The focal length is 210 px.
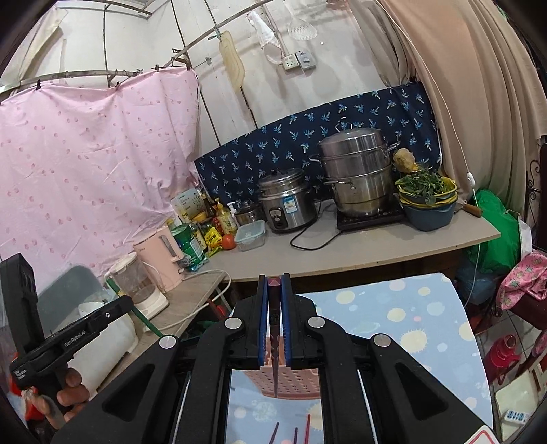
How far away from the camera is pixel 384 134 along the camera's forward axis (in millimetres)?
908

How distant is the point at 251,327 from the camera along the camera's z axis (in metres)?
0.078

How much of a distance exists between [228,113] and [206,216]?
2.210 ft

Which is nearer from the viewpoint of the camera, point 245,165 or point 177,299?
point 177,299

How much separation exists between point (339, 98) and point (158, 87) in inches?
41.52

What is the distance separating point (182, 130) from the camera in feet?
3.671

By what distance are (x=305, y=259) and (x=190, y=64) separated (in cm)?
142.4

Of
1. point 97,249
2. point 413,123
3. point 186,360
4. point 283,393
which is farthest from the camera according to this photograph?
point 413,123

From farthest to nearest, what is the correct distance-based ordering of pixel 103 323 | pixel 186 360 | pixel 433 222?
pixel 433 222, pixel 103 323, pixel 186 360

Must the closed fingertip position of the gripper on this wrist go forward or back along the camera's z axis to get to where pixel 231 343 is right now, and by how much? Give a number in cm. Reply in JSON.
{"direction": "back", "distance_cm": 5.9}

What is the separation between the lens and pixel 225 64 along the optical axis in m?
0.893

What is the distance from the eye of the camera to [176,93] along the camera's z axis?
101.4 cm

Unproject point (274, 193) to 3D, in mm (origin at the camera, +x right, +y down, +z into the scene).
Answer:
(-3, -160, 932)

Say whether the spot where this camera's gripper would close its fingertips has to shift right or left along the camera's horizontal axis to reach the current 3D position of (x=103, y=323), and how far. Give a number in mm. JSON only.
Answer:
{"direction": "left", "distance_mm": 167}

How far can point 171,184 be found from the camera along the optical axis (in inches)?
44.46

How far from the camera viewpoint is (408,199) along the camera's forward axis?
24.20 inches

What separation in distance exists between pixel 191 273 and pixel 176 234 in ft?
0.611

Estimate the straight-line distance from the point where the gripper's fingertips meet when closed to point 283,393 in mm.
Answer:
344

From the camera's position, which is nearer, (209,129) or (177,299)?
(177,299)

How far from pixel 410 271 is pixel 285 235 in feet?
1.887

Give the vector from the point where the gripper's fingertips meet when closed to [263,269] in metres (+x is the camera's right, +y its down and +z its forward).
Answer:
(-0.044, 0.113, 0.646)

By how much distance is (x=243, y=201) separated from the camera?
1.358 metres

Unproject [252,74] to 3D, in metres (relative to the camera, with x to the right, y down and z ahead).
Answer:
(-0.135, -0.939, 1.032)

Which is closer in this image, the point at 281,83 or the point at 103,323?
the point at 103,323

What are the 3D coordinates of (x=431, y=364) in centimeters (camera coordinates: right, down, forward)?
(30.4, 26.2, 25.9)

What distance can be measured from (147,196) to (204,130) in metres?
0.626

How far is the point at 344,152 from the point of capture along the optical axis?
691 millimetres
